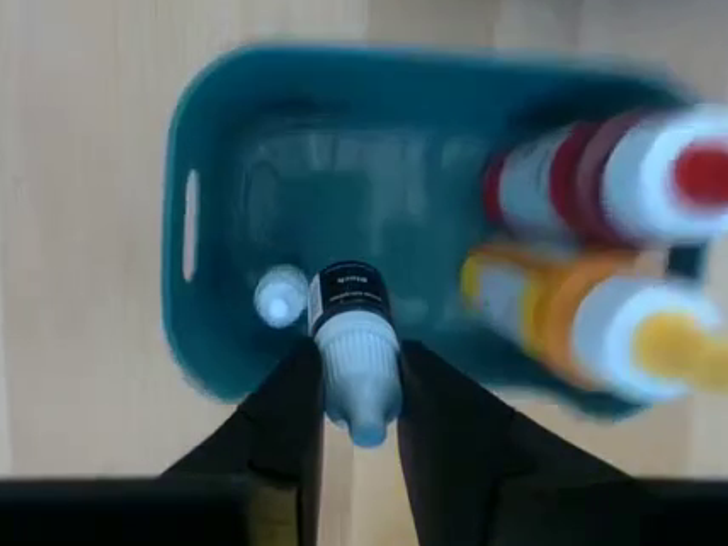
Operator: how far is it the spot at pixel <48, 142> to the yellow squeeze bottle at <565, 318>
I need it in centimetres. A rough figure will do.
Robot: 19
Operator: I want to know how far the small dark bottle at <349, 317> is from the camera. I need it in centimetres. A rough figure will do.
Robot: 11
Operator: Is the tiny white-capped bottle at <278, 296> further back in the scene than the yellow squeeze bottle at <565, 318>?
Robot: yes
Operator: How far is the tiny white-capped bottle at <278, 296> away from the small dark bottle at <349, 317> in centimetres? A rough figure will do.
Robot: 7
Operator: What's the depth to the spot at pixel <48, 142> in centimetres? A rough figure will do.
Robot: 20
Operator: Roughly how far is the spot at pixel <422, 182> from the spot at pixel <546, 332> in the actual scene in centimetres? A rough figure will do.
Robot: 9
